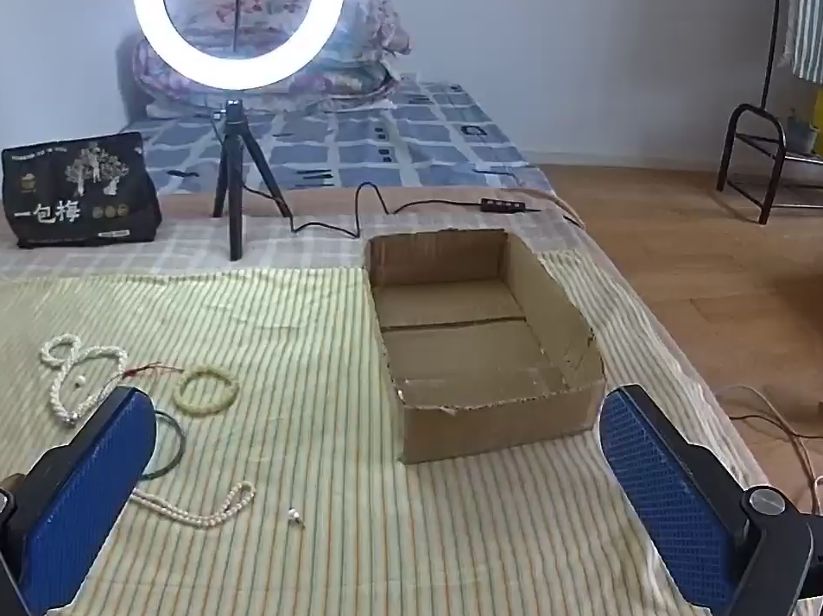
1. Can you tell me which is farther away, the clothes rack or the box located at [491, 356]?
clothes rack
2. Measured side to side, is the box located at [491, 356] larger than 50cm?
no
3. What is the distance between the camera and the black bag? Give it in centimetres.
65.8
